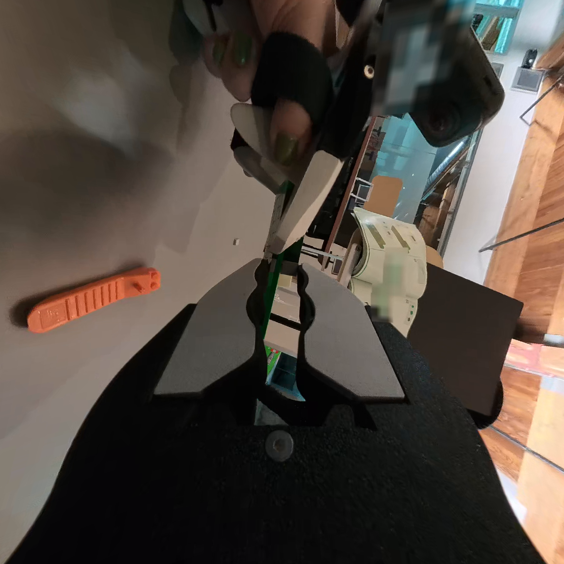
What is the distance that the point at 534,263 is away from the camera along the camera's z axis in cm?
332.3

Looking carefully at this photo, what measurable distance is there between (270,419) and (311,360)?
4.678 metres

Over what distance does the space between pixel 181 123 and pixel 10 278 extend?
12.7 centimetres

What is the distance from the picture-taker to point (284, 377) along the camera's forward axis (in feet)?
12.891

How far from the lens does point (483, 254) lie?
12.124 feet

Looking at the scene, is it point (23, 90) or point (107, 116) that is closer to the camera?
point (23, 90)

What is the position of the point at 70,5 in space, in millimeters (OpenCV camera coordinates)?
(-79, -103, 88)

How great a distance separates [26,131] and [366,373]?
5.79 inches

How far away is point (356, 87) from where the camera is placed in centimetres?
10.5

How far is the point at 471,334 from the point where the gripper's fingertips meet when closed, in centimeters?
62.7

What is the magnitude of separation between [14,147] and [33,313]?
2.65 inches

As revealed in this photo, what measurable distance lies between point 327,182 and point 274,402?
4.33 inches

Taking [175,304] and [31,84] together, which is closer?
[31,84]

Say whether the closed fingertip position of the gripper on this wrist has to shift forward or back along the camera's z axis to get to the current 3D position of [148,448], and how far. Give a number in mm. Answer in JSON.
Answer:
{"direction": "back", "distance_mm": 92}

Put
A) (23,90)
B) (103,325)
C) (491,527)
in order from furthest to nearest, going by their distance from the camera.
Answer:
(103,325) > (23,90) > (491,527)

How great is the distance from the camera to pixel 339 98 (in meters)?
0.110

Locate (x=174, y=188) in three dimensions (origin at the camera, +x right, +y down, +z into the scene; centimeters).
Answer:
(-7.7, -6.7, 16.9)

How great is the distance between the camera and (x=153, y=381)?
0.066 m

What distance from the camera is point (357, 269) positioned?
0.485 m

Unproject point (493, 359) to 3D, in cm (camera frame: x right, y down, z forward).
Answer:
(50.8, 18.7, 56.9)

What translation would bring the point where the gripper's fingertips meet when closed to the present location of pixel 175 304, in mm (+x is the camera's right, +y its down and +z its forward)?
(-100, 30, 78)

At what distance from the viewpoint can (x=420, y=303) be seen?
54.2 cm

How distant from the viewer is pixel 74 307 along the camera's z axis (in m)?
0.122

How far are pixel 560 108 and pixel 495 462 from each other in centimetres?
527.6

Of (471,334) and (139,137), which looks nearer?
(139,137)

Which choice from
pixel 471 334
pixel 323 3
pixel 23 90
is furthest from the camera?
pixel 471 334

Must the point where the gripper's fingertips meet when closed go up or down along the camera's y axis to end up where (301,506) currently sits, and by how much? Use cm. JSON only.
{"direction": "down", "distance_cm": 4.9}
